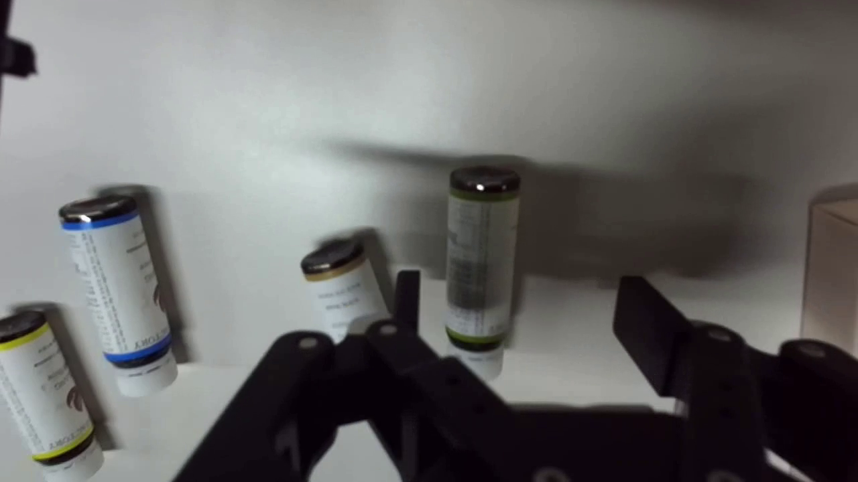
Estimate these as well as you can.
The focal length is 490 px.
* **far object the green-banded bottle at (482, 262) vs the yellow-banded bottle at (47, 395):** The yellow-banded bottle
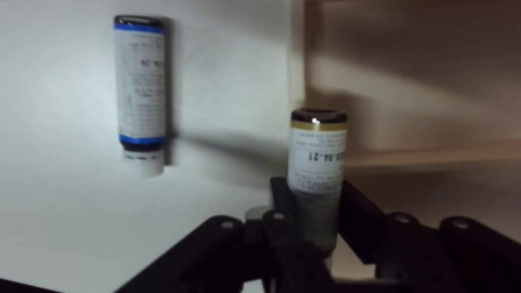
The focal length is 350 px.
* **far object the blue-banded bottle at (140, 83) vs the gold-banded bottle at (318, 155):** The blue-banded bottle
